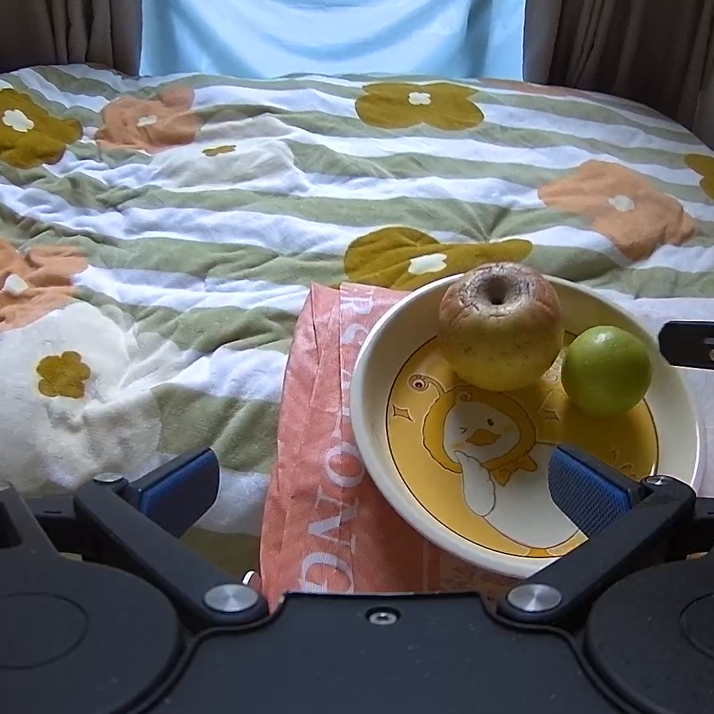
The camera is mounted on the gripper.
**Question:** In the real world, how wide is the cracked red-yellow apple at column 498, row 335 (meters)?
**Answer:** About 0.066 meters, judging by the image.

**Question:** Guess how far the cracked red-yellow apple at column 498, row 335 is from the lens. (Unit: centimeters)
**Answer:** That's 25.4 centimeters.

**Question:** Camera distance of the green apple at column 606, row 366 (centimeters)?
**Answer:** About 25.6 centimeters from the camera.

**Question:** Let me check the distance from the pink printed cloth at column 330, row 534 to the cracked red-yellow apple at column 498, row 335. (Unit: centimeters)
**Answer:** Around 12.8 centimeters.

